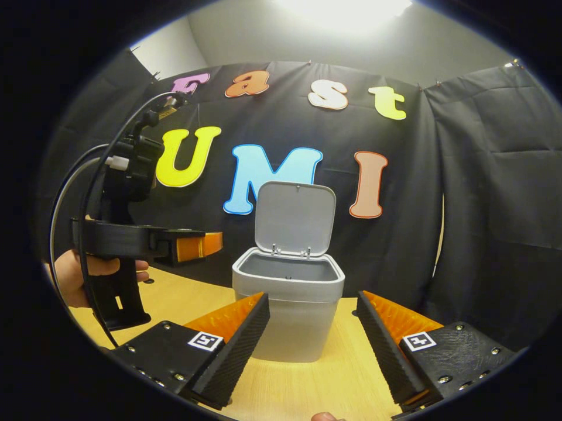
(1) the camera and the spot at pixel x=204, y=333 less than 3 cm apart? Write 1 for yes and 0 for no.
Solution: 0
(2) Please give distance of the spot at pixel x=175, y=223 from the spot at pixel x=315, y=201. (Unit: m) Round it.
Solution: 0.59 m
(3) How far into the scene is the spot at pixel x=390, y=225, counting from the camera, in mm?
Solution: 662 mm
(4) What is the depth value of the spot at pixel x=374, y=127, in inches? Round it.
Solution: 25 in
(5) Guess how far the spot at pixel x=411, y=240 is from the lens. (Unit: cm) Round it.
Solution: 63 cm
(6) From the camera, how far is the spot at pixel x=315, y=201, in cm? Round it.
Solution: 43 cm
